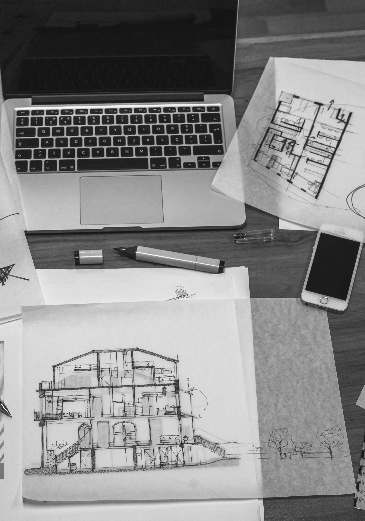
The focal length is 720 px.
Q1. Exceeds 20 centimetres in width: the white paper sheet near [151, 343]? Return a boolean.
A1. True

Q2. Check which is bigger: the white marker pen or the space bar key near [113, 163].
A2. The white marker pen.

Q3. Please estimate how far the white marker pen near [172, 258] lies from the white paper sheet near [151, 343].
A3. About 11.3 centimetres.

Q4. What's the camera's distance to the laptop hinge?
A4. About 101.3 centimetres.

